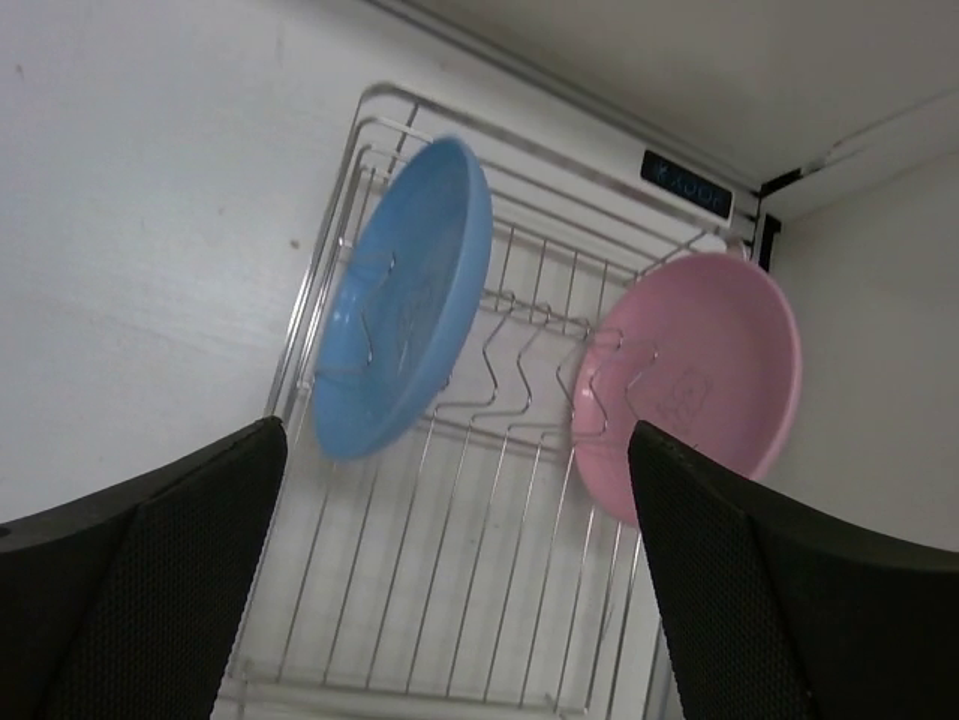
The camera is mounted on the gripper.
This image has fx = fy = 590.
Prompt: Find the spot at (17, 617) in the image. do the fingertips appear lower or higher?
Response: higher

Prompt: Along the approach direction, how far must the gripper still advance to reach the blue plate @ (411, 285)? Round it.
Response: approximately 18cm

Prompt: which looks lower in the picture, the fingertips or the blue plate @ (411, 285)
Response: the fingertips

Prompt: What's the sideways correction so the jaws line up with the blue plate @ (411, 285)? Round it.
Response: left by 4cm

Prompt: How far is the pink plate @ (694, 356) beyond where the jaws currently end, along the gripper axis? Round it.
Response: approximately 19cm

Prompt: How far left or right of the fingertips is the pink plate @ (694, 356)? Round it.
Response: right by 16cm

